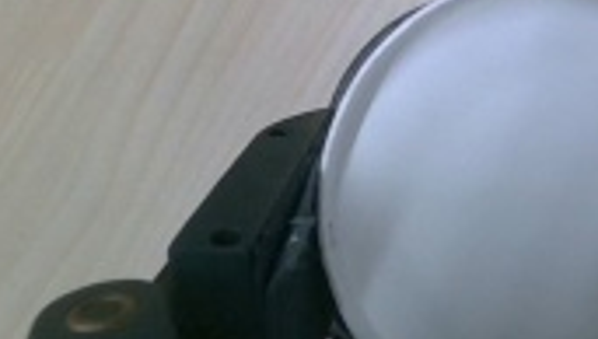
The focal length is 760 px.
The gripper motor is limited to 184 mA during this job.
Input: Less than 4.5 centimetres from the camera: is that where the point at x=561, y=221 is? (Y/N)
Output: N
Input: Which is further into the scene, the surface at x=222, y=99 or the surface at x=312, y=242?
Output: the surface at x=222, y=99
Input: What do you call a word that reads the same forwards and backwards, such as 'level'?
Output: It is called a palindrome.
Input: Distance between the surface at x=312, y=242 and the point at x=561, y=221 please
Output: 2.7 centimetres
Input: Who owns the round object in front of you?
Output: I can't tell who owns it from a photo.
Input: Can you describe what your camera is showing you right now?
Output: A large, smooth, round whitish object with a thin rim fills the right side and runs out of view. Next to it is a black piece of hardware with small holes, probably part of my gripper, with a round brownish fitting at the lower left. Behind them is a pale surface with a wood-like grain.
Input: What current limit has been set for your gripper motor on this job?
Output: The gripper motor's limit is 184 mA.
